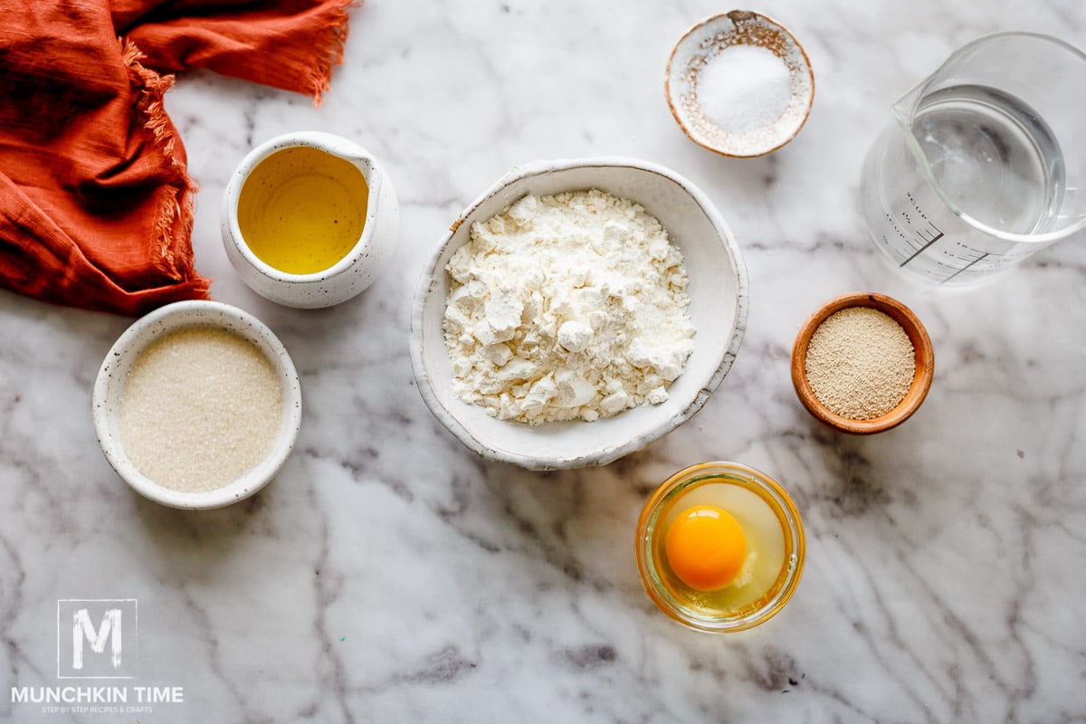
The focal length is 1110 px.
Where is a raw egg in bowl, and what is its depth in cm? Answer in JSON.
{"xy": [719, 547], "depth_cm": 56.0}
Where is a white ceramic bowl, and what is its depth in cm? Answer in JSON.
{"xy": [704, 310], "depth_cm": 55.6}
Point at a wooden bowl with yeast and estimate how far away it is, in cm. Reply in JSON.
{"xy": [862, 363], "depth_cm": 57.4}
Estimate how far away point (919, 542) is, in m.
0.604
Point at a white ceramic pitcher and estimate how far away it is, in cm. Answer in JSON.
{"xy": [342, 268], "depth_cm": 53.8}
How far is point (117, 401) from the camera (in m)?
0.565
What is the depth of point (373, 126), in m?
0.611
